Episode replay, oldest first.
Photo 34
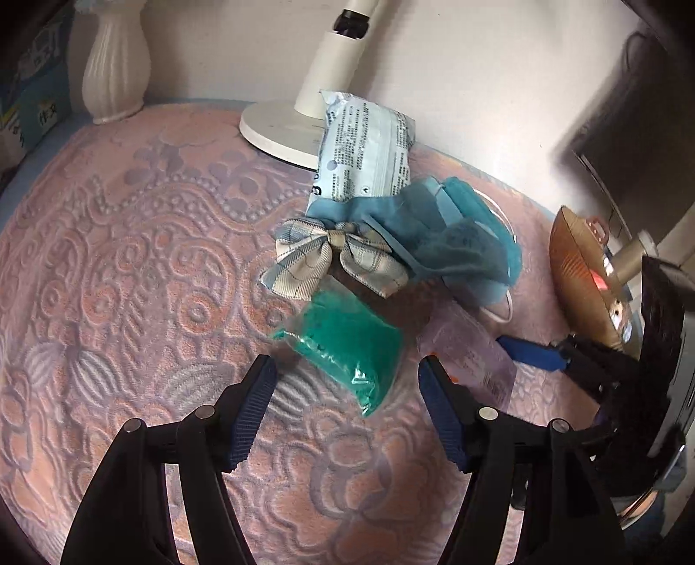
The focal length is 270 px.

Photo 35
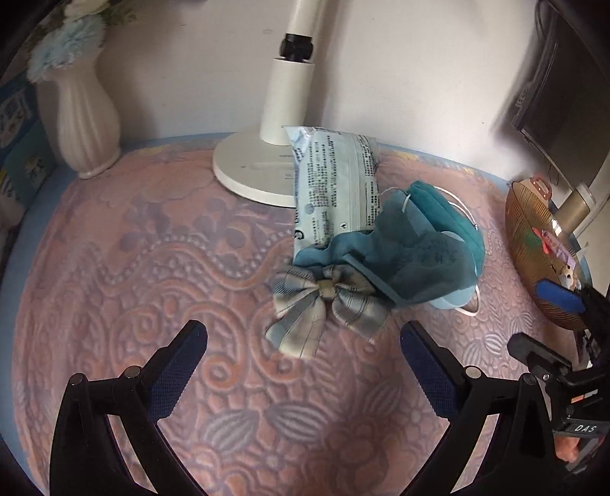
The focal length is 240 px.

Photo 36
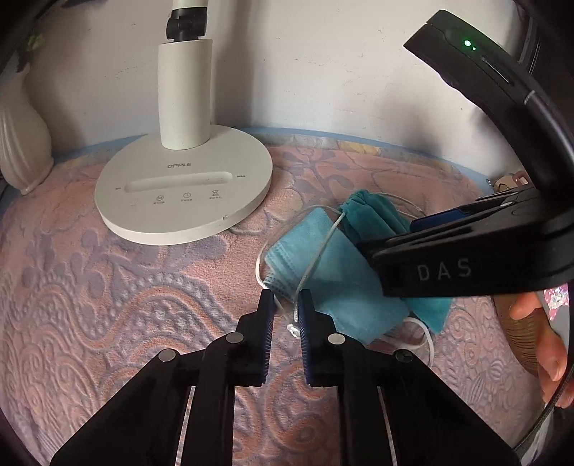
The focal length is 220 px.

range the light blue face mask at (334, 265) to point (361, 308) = 0.030 metres
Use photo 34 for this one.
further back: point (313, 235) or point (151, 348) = point (313, 235)
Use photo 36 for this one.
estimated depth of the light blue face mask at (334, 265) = 0.127 metres
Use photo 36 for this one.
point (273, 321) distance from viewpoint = 0.108 metres
